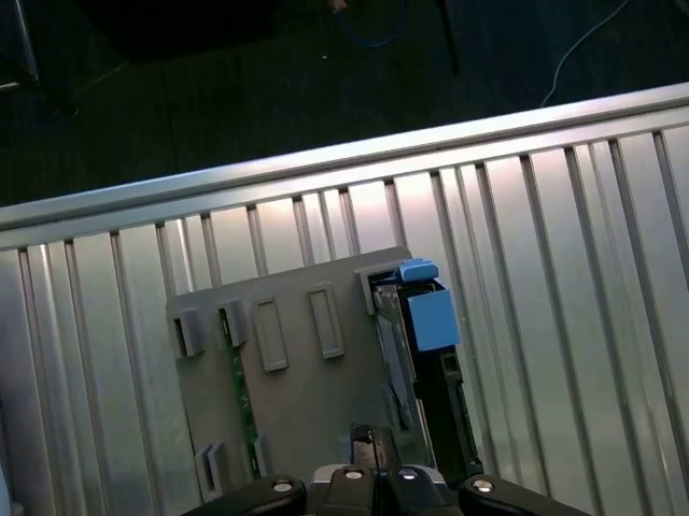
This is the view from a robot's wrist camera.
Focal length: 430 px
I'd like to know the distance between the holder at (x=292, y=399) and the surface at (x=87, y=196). Approximately 24.5 cm
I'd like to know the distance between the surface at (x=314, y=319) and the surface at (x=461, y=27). Approximately 121.1 cm
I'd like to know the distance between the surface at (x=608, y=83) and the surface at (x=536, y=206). Approximately 115.4 cm
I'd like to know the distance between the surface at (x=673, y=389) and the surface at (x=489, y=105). Approximately 103.8 cm
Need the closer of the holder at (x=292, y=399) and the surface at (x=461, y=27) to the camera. The holder at (x=292, y=399)
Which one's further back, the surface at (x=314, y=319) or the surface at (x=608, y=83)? The surface at (x=608, y=83)
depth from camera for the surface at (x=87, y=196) Approximately 36.1 cm
